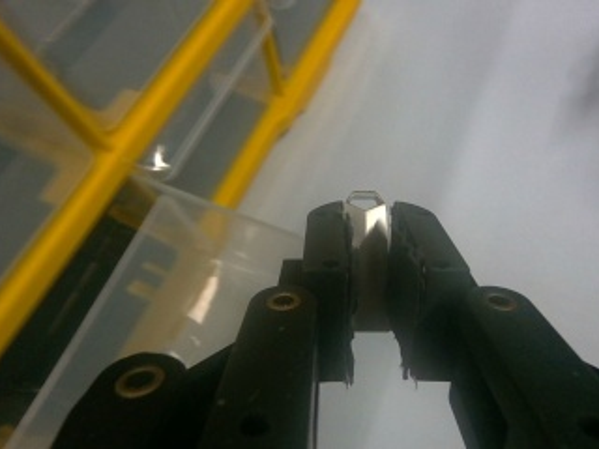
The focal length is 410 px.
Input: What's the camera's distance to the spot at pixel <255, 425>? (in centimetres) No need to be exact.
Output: 5
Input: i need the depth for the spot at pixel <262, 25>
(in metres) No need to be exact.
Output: 0.22
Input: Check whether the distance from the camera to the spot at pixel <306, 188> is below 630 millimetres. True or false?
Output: True.
